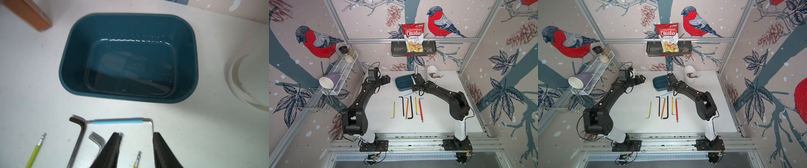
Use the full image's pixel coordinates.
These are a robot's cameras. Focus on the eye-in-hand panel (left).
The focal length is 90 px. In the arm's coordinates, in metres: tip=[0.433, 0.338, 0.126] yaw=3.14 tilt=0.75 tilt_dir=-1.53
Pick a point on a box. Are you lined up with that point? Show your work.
Box: pixel (131, 19)
Where the gripper would land if it went straight down: (137, 124)
Gap right in the image ≈ -0.011 m
Gap up in the image ≈ 0.209 m
Image right, in the arm's axes = (cos(yaw), sin(yaw)) = (cos(3.14), sin(3.14)) = (-1.000, 0.002)
Image up, in the arm's axes = (-sin(yaw), cos(yaw)) = (-0.002, -1.000)
Move = gap right × image right + gap up × image up = -0.011 × (-1.000, 0.002) + 0.209 × (-0.002, -1.000) = (0.011, -0.209) m
New position = tip + move = (0.433, 0.338) + (0.011, -0.209) = (0.444, 0.129) m
Distance to move = √(0.011² + (-0.209)²) = 0.209 m
Lined up (within 0.02 m)? 0.209 ≥ 0.02, so no
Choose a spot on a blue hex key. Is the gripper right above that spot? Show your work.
Blue hex key: pixel (116, 121)
Where the gripper would land if it went straight down: (137, 124)
Gap right in the image ≈ -0.045 m
Gap up in the image ≈ 0.005 m
Image right, in the arm's axes = (cos(yaw), sin(yaw)) = (cos(3.14), sin(3.14)) = (-1.000, 0.002)
Image up, in the arm's axes = (-sin(yaw), cos(yaw)) = (-0.002, -1.000)
Move = gap right × image right + gap up × image up = -0.045 × (-1.000, 0.002) + 0.005 × (-0.002, -1.000) = (0.045, -0.005) m
New position = tip + move = (0.433, 0.338) + (0.045, -0.005) = (0.478, 0.333) m
Distance to move = √(0.045² + (-0.005)²) = 0.045 m
Lined up (within 0.02 m)? 0.045 ≥ 0.02, so no
